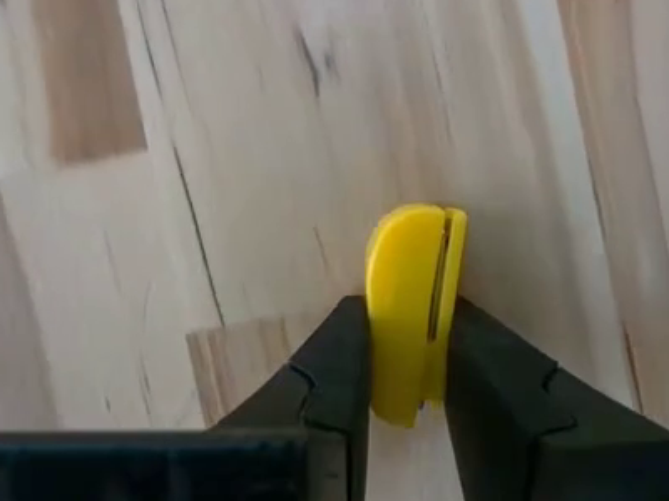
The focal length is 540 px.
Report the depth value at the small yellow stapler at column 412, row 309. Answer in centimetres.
Roughly 9.1 cm from the viewpoint.
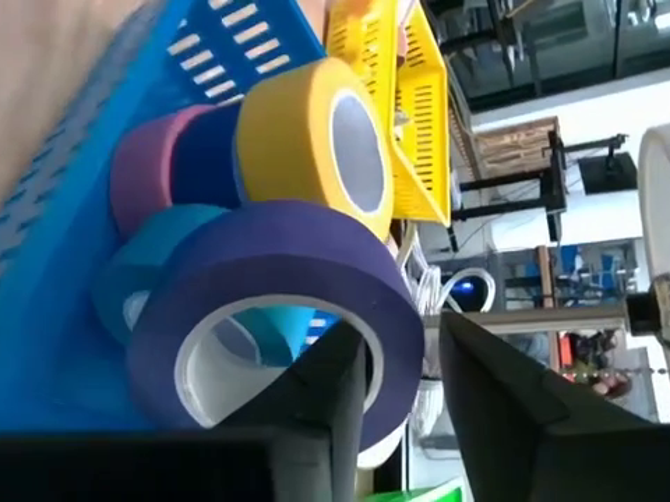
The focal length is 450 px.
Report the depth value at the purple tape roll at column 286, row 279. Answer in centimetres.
Roughly 8.8 cm from the viewpoint.
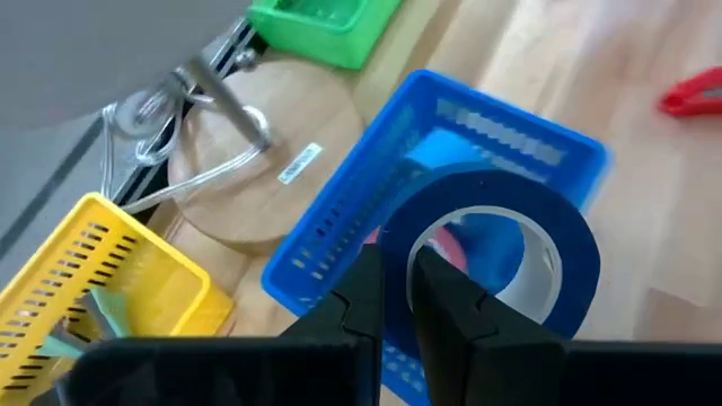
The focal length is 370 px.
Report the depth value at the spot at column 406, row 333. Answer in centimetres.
Roughly 10.1 cm from the viewpoint.
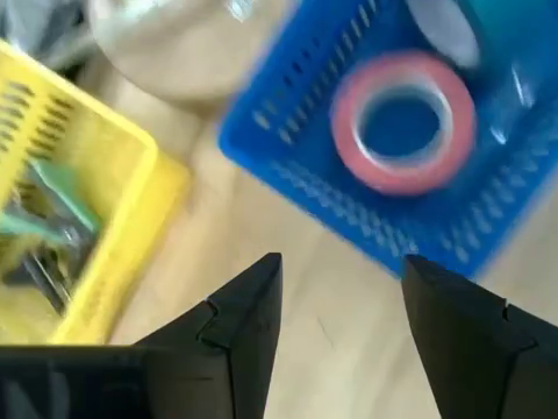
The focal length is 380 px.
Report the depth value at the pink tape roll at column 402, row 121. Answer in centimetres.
Roughly 16.8 cm from the viewpoint.
